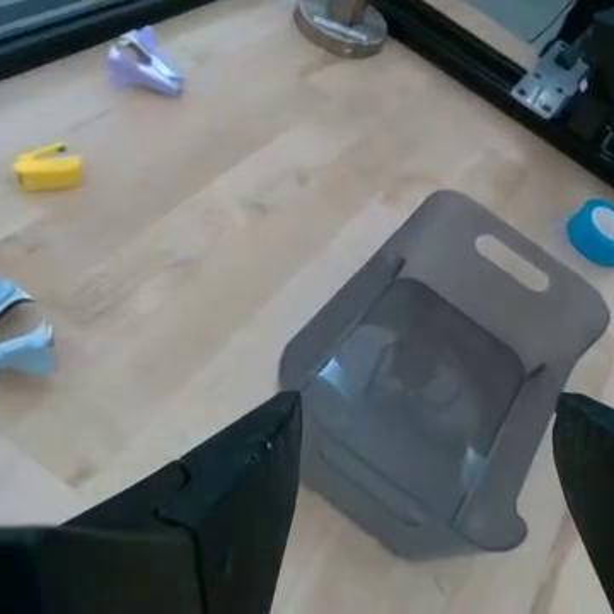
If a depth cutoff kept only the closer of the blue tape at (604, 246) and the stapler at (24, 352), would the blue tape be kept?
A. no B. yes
A
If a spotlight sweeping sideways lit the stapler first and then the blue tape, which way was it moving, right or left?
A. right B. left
A
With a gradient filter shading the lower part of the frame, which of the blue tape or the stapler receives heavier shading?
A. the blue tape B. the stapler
B
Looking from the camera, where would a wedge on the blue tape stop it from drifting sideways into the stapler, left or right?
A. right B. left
B
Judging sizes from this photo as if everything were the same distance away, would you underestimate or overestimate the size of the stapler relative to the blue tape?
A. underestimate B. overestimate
B
